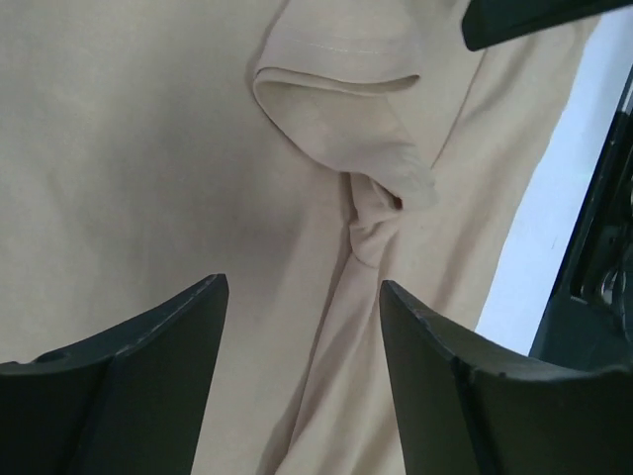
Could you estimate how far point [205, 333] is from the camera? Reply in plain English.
12 centimeters or so.
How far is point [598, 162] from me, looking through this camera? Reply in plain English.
It's roughly 29 centimeters from the lens.
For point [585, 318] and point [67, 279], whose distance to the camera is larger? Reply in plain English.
Point [585, 318] is deeper.
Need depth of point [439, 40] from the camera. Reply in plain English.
Somewhere near 22 centimeters.
